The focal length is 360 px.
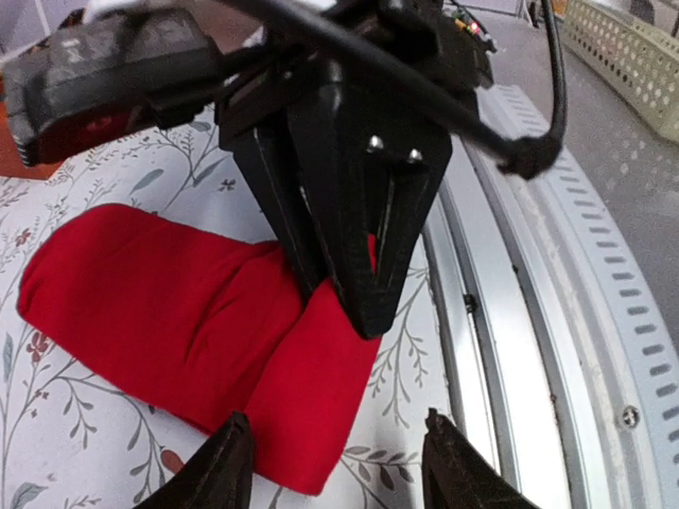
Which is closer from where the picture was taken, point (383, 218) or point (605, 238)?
point (383, 218)

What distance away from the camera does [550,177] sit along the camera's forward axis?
20.0 cm

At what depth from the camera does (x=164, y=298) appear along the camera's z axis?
13.9cm

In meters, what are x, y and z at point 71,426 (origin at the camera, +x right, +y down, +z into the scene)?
(-0.107, 0.072, 0.107)

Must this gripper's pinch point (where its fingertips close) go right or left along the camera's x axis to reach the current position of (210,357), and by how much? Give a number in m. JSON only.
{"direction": "left", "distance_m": 0.045}

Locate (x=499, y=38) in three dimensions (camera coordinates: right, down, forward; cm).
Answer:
(21.0, -27.1, 38.0)

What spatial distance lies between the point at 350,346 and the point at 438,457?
0.150 ft

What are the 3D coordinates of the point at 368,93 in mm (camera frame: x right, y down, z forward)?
(10, -46, 100)

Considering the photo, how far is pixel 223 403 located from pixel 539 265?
0.15m

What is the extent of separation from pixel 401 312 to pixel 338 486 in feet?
0.24

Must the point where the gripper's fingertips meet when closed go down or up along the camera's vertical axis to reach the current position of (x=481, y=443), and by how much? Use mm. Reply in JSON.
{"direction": "down", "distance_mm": 18}

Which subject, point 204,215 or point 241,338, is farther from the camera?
point 204,215

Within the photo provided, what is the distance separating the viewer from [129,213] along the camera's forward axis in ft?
0.54

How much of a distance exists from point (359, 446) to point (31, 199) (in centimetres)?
25.9

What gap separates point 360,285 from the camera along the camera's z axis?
11.2 cm

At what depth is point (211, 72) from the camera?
76mm

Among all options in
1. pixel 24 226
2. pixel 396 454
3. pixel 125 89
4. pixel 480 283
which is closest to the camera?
pixel 125 89

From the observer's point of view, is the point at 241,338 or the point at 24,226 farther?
the point at 24,226

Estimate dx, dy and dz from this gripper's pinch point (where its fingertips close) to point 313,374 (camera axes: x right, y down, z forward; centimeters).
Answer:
(-0.7, -1.5, 0.9)

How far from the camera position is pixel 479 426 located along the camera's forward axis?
0.11 m

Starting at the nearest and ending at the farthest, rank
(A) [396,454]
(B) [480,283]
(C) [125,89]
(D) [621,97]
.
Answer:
(C) [125,89]
(A) [396,454]
(B) [480,283]
(D) [621,97]

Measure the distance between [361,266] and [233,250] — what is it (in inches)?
2.60

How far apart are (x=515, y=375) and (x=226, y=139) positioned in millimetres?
146

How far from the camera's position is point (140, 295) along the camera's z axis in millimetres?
141

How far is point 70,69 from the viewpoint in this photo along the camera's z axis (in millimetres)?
52

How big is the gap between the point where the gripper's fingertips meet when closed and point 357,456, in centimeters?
2.5

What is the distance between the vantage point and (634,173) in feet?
0.69
